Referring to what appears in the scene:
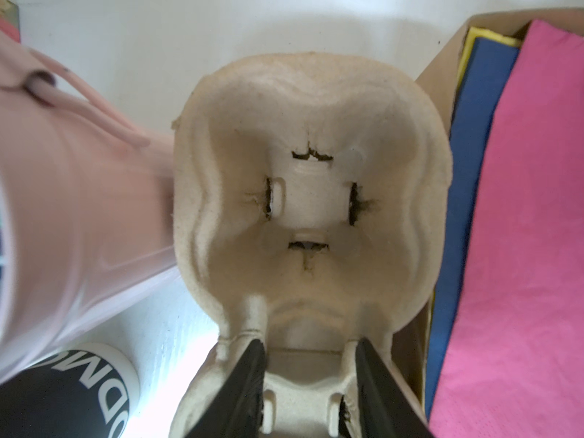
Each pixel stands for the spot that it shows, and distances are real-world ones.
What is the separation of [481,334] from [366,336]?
0.07 m

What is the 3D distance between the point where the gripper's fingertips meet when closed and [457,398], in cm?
8.2

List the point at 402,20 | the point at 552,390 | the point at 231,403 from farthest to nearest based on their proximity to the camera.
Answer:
the point at 402,20
the point at 552,390
the point at 231,403

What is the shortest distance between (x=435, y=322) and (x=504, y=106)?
0.09m

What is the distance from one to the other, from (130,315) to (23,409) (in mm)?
59

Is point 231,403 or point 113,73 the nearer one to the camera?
point 231,403

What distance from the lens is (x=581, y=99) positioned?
8.7 cm

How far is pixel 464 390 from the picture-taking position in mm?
114

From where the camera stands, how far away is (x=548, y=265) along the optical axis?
3.85 inches

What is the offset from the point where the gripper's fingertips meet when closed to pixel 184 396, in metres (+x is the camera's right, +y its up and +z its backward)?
(-0.046, -0.013, 0.000)

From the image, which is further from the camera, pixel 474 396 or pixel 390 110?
pixel 474 396

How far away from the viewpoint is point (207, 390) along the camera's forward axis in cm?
9.2

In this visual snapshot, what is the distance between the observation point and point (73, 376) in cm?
13.8

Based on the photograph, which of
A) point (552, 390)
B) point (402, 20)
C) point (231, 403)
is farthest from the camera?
point (402, 20)

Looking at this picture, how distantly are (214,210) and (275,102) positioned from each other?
0.04 meters

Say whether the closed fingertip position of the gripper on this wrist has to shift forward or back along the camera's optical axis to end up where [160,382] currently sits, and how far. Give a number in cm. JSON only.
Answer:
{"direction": "forward", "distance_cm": 7.6}

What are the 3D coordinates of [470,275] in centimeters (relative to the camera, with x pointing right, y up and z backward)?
(8.4, -2.5, -11.1)

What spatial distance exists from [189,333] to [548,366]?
193 millimetres

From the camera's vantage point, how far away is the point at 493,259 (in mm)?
109

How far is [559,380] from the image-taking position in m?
0.10

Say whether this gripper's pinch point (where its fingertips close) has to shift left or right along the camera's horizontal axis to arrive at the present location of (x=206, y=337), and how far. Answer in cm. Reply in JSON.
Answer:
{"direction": "left", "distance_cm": 6.2}

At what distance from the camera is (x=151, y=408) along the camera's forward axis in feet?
0.56

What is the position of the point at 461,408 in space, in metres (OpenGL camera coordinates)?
(0.082, -0.085, -0.114)

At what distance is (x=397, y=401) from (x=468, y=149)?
0.321 feet

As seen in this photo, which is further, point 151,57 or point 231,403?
point 151,57

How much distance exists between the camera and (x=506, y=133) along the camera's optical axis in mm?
100

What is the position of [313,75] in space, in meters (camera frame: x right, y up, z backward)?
(0.007, 0.045, -0.082)
